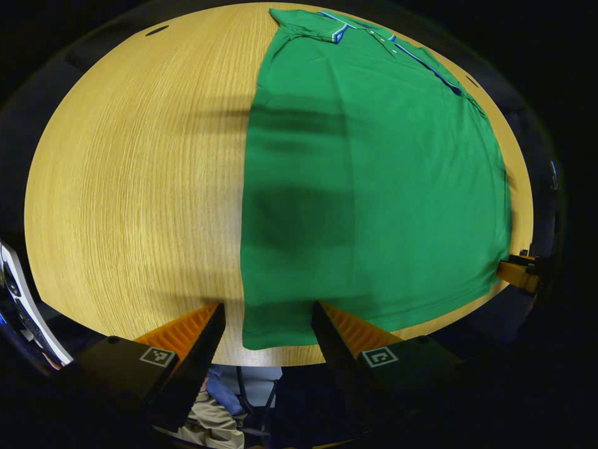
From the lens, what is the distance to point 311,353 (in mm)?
154

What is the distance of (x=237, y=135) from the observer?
0.421ft

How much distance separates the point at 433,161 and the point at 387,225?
0.321 ft

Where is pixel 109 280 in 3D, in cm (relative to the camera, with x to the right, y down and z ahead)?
(-16.8, 5.7, 11.2)

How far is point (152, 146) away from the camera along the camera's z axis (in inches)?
4.52

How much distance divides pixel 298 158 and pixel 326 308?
123 mm

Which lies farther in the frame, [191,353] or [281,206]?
[281,206]

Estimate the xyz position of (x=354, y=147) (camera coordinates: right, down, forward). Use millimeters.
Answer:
(45, -68, 142)

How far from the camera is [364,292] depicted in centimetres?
14.8

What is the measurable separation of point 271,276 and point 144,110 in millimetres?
199

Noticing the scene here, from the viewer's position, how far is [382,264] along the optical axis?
0.150 metres

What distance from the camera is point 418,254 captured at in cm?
15.6

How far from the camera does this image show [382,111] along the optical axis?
14.5 centimetres

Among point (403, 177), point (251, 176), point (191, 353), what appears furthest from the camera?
point (403, 177)

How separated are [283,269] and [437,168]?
7.23 inches

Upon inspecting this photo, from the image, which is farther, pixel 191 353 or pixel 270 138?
pixel 270 138

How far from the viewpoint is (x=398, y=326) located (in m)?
0.158

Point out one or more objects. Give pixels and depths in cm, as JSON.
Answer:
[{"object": "table", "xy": [126, 187], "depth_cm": 11.3}, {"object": "green shirt", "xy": [375, 187], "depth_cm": 14.6}]
